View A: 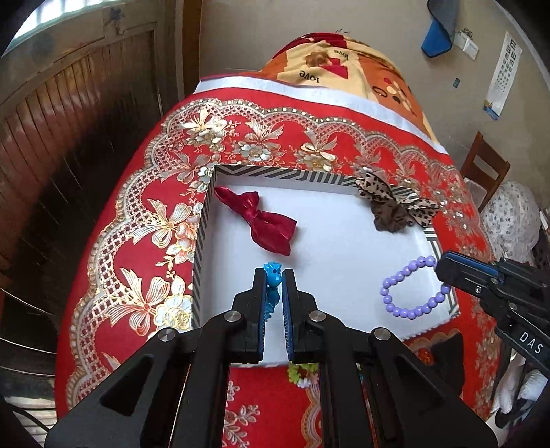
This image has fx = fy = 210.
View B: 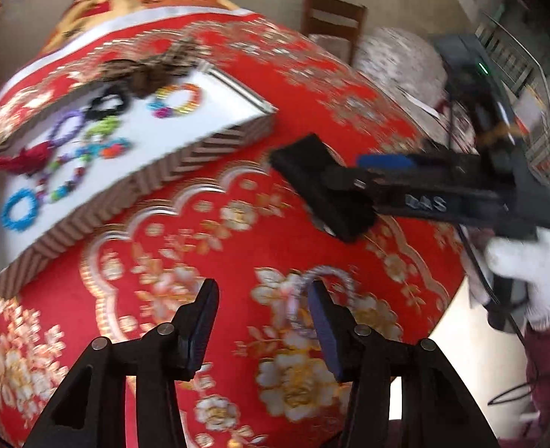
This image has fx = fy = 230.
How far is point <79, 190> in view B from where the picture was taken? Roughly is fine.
That's 161 millimeters.
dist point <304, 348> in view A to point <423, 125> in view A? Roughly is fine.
roughly 705 millimeters
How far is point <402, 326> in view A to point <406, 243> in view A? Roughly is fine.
131 millimeters
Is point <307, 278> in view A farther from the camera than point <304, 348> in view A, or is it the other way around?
That would be point <307, 278> in view A.
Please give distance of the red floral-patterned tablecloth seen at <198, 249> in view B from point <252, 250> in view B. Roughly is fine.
I'd say 41 millimeters.
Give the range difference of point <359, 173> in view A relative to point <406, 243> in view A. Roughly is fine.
That's about 75 millimeters.
